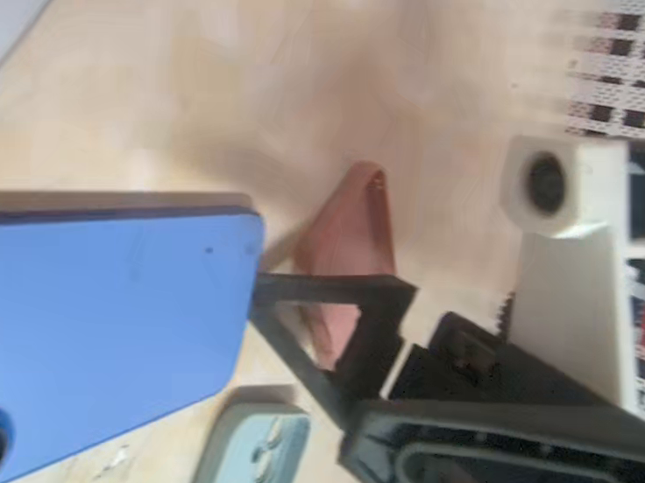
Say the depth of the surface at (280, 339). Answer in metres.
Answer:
That's 0.251 m.
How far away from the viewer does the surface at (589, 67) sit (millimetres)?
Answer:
I'd estimate 813 mm.
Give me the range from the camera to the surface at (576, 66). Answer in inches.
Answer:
Looks like 27.9 in.
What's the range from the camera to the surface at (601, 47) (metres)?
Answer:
Around 0.809 m.
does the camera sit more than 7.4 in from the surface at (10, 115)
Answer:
nope
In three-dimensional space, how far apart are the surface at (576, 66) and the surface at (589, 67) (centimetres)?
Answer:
Close to 12.1 cm.
